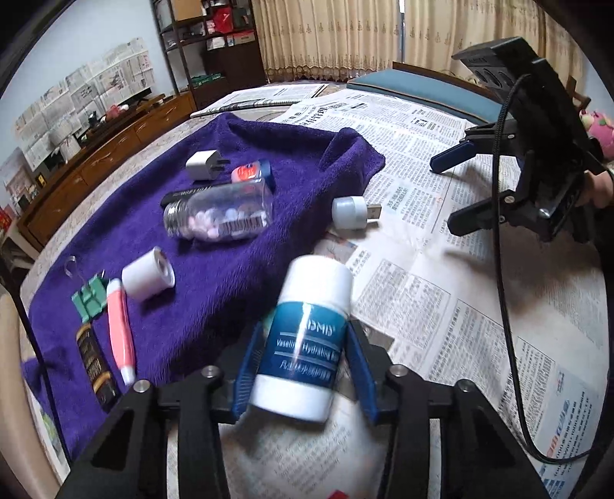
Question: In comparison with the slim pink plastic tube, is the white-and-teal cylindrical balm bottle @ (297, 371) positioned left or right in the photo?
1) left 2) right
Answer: 2

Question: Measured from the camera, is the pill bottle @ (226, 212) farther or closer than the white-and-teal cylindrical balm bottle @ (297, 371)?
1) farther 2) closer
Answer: 1

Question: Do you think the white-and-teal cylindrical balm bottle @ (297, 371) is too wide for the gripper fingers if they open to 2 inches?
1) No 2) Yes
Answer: 1

